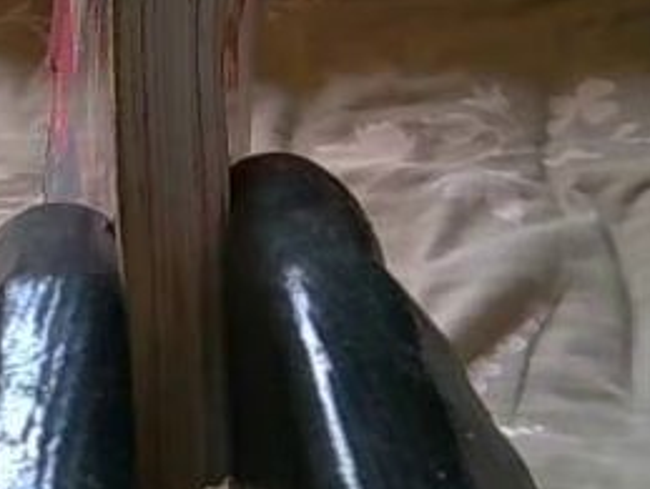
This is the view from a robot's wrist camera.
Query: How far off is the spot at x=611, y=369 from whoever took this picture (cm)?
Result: Approximately 48.5 centimeters
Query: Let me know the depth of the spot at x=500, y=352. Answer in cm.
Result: Approximately 48.5 centimeters
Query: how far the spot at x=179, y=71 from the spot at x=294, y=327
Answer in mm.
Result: Approximately 25 millimeters
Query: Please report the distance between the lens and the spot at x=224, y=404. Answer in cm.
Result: Approximately 8.3 centimeters
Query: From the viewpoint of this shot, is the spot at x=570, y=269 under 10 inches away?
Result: No
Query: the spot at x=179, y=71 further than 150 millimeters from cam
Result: No
